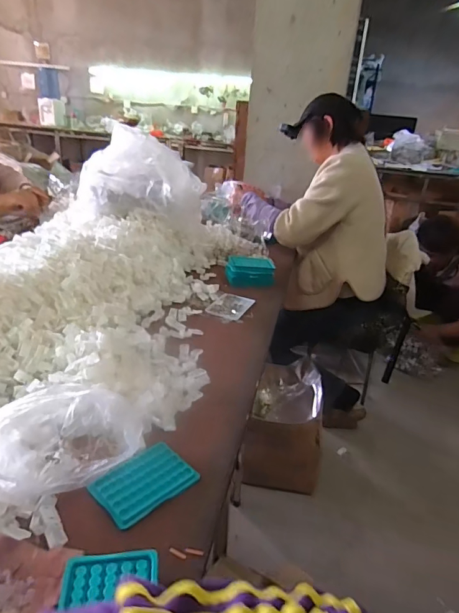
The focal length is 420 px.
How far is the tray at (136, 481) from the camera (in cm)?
58.6
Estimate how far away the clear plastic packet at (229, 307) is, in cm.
111.9
